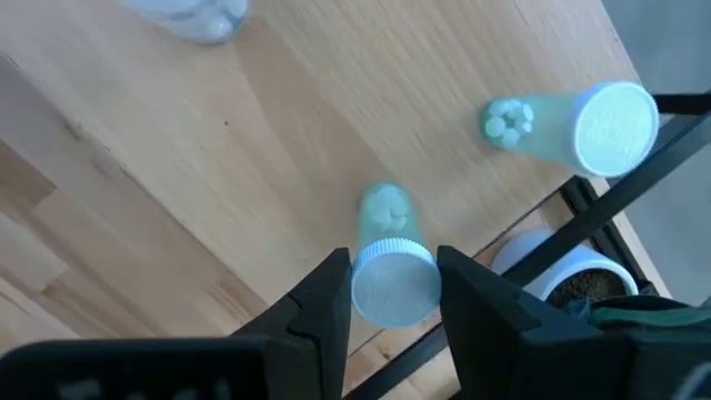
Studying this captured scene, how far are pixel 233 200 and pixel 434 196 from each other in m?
0.088

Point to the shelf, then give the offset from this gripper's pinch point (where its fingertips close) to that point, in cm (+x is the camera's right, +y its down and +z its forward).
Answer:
(257,146), offset (-5.4, -4.1, 3.8)

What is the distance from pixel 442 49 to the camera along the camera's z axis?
0.152 meters

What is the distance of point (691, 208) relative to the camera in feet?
4.203

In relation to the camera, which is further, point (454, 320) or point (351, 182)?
point (351, 182)

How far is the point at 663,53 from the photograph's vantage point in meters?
1.220

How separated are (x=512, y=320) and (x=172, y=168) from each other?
0.443ft

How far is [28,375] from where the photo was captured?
0.116 feet

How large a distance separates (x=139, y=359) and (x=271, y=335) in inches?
1.01

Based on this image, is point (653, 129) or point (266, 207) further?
point (266, 207)

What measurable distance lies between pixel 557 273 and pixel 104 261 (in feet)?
1.201

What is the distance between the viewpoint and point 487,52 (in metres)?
0.154

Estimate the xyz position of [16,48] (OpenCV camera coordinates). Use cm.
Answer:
(-12.3, -5.4, 12.6)

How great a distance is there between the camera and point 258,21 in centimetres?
13.9

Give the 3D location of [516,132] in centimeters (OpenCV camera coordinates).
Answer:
(6.4, -2.8, 14.9)

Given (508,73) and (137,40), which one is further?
(508,73)

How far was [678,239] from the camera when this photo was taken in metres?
1.304

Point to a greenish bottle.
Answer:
[389,256]

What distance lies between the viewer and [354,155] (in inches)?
6.14
